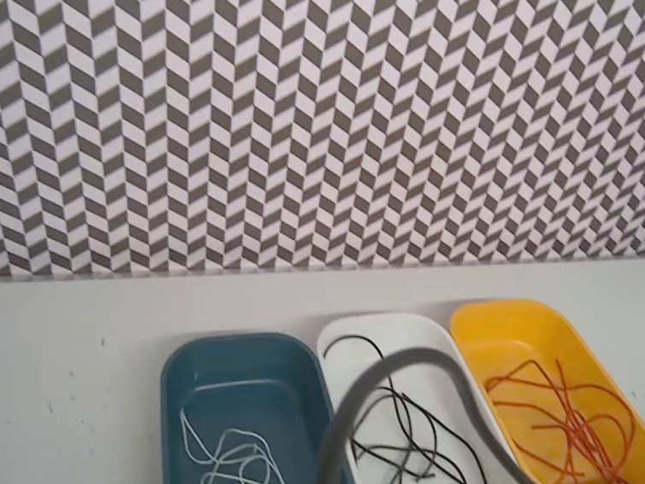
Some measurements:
[request] I'm wondering how far pixel (265, 118) is from pixel (168, 24). I need it in centimeters. Roughly is fine.
[reply] 16
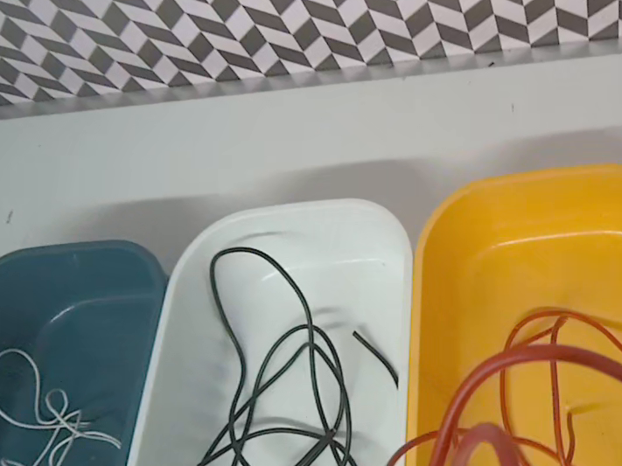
[request] I'm wondering how far pixel (578, 364) is from pixel (562, 186). I need it in centimeters. Roughly is fine.
[reply] 11
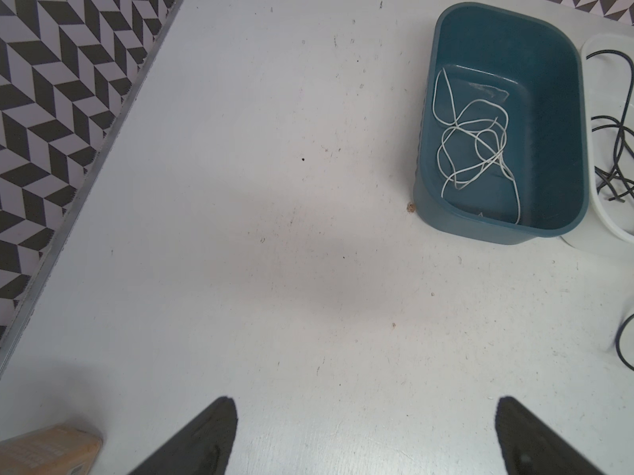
[request] I'm wondering how far pixel (514, 425) is from pixel (218, 222). I need it in centimeters. Roughly is fine.
[reply] 28
